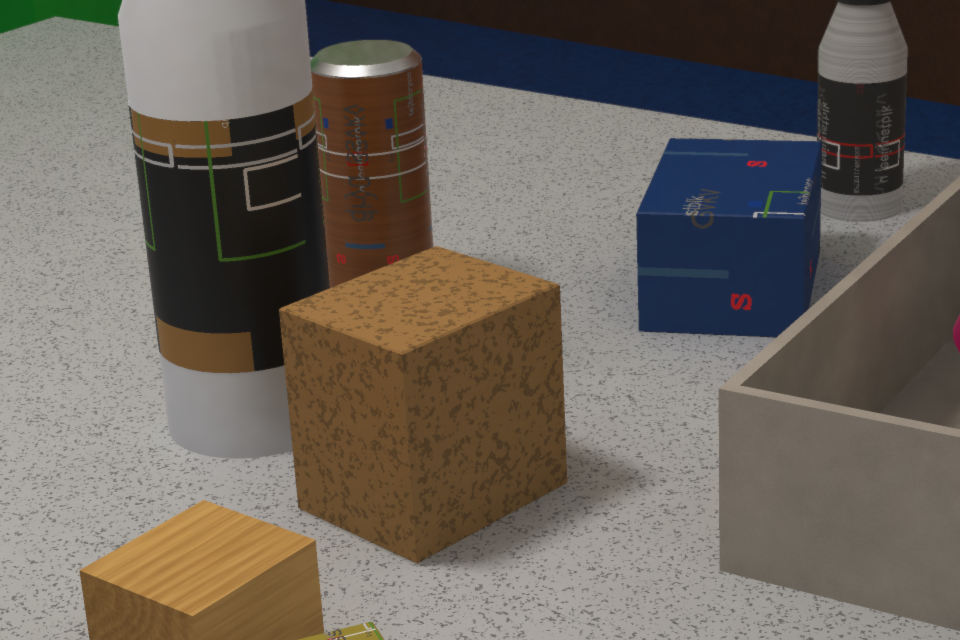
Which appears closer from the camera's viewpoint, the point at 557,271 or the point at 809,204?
the point at 809,204

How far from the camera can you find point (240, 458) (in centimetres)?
85.7

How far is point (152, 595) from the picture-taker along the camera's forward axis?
2.173 ft

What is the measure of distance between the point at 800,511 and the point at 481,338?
0.445 feet

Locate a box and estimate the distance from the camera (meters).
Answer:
[426, 399], 0.747 meters

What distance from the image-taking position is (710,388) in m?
0.898

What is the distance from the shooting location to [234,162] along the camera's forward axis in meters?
0.806

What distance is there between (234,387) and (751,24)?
9.949ft

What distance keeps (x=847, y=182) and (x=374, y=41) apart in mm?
279

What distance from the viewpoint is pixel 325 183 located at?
0.951 meters

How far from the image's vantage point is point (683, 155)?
100.8cm

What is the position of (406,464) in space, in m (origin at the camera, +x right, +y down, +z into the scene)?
(-0.027, 0.054, 0.751)

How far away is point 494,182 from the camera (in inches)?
46.11

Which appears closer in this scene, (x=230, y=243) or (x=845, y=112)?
(x=230, y=243)

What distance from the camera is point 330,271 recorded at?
0.971m

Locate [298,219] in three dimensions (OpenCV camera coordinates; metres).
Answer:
(-0.075, -0.041, 0.831)

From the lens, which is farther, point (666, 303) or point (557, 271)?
point (557, 271)

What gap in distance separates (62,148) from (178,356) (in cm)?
46.3
